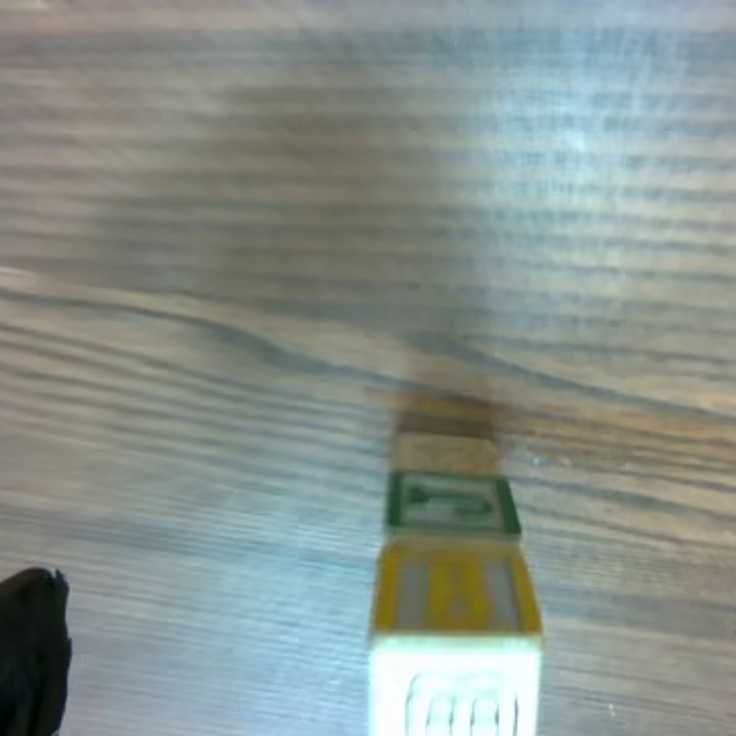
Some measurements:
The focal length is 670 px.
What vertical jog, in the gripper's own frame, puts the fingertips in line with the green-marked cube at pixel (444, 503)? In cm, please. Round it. Move 2 cm down.
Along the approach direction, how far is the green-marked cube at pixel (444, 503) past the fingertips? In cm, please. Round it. 5 cm more.
